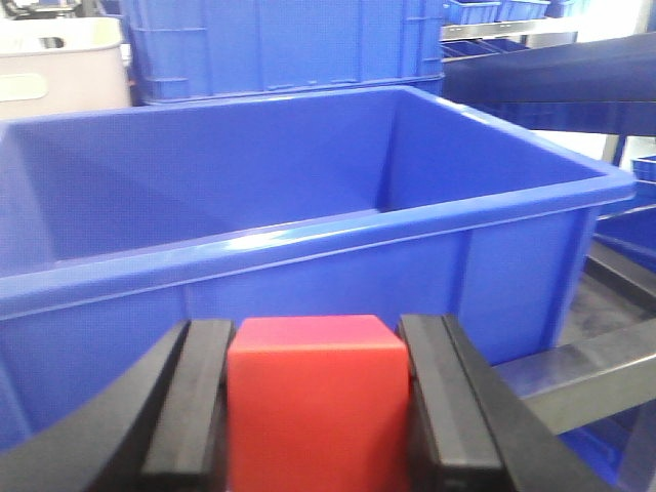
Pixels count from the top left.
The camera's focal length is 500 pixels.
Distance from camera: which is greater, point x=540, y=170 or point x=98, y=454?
point x=540, y=170
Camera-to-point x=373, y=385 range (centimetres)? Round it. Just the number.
10
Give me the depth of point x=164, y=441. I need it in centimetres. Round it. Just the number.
8
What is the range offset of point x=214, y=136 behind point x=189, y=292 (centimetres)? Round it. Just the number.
29
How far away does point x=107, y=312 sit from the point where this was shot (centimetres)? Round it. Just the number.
29
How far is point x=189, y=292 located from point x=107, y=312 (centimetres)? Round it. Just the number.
5
